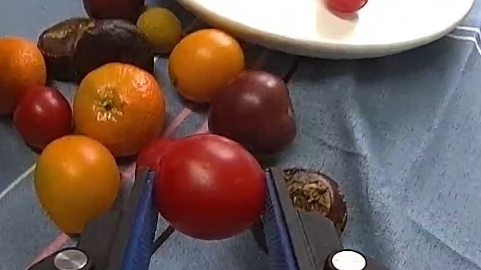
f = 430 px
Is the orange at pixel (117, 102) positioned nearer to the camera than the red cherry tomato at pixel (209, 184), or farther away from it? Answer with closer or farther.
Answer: Farther.
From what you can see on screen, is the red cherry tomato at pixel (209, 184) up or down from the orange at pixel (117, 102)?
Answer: Down.
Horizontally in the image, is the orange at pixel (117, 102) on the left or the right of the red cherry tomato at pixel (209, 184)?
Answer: Left.
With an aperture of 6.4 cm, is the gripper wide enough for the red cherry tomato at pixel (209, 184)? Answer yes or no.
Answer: Yes.
